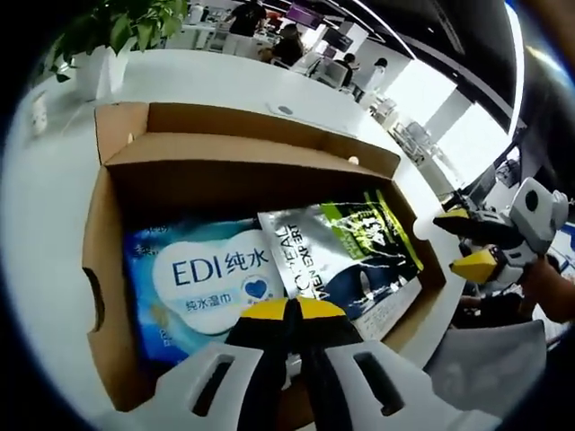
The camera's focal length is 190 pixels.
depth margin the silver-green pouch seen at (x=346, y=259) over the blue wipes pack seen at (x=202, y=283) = 3.3 cm
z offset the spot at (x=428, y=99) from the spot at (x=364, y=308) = 321.0 cm
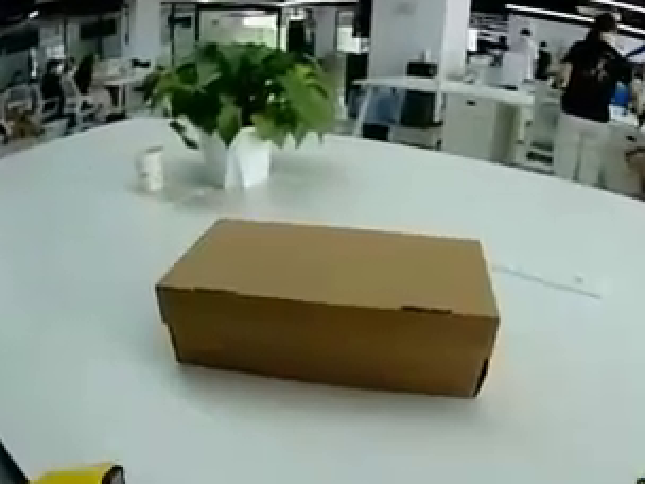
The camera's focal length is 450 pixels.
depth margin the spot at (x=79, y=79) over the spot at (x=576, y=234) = 457.9 cm
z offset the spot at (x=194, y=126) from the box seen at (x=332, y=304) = 48.7 cm
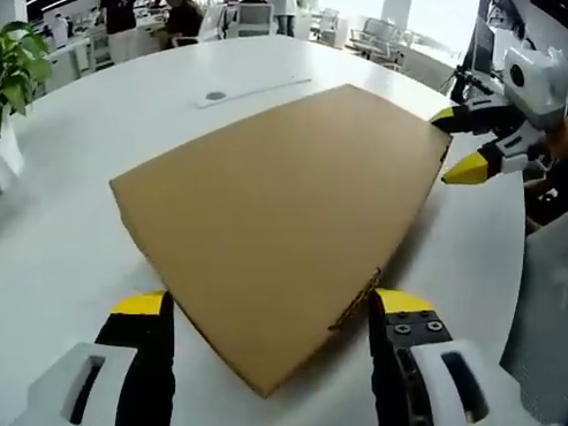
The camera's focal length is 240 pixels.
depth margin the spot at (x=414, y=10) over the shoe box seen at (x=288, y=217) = 277.7 cm
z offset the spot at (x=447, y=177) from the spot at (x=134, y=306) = 10.0 cm
